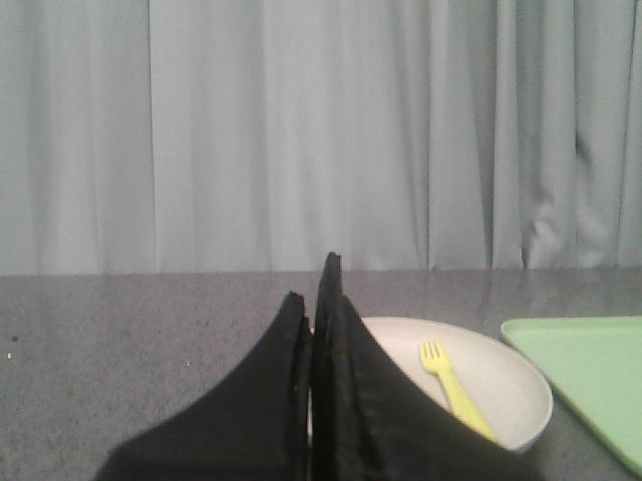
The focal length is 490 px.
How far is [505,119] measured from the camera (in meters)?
0.775

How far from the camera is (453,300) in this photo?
666mm

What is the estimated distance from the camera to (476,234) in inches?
31.76

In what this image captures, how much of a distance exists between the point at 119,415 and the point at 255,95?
19.90 inches

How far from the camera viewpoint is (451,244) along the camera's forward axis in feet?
2.645

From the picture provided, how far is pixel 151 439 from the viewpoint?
60 mm

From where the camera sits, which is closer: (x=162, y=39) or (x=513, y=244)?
(x=162, y=39)

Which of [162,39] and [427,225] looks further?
[427,225]

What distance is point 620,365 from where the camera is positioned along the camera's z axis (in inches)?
18.53

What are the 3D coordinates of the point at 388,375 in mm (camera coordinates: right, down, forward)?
(11, 27, 84)

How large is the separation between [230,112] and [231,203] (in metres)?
0.141

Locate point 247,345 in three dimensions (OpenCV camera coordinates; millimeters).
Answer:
(-79, 134, 522)

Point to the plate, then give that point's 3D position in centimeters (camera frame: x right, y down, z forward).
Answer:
(512,392), at (15.6, 14.3, 40.7)

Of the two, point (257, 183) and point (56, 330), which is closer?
point (56, 330)

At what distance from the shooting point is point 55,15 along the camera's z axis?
72.5 cm

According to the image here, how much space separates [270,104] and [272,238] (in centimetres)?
21.2

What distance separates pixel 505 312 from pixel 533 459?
0.957 feet

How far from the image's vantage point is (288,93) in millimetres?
761
